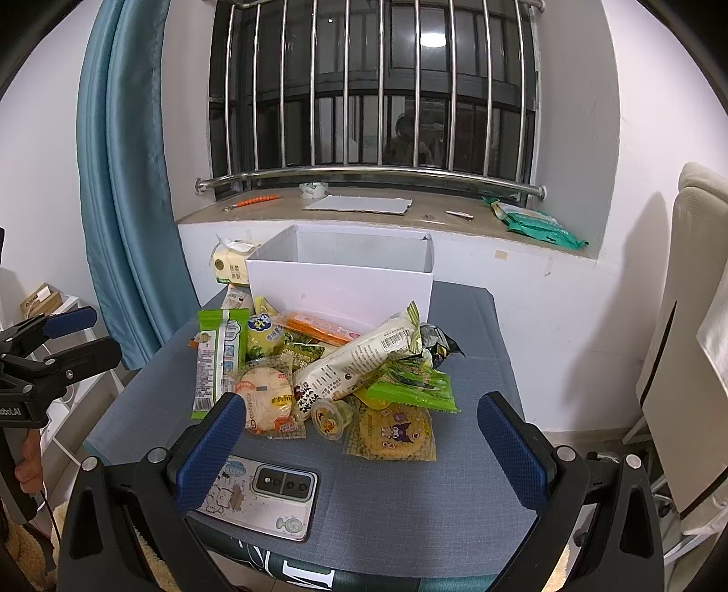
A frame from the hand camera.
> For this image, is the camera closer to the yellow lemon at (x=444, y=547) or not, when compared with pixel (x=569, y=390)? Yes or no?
This photo doesn't show any yellow lemon.
